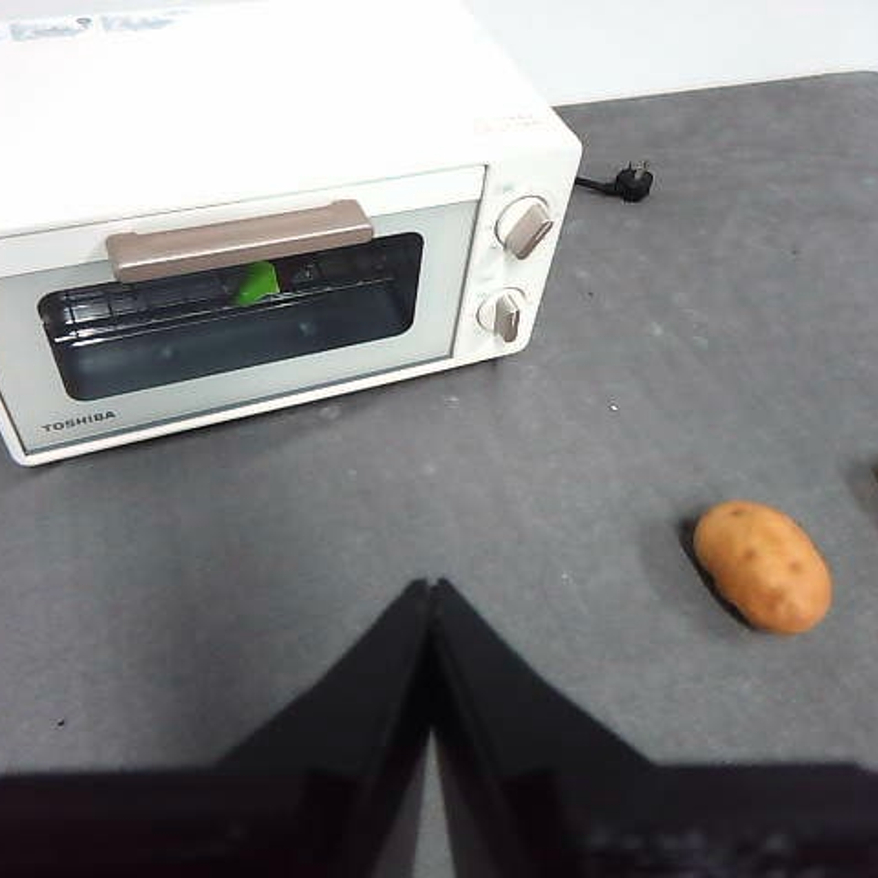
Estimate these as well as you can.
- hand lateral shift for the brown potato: 20.1 centimeters to the right.
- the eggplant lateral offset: 10.4 centimeters to the left.
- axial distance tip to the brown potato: 34.2 centimeters.
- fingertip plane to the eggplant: 38.8 centimeters.
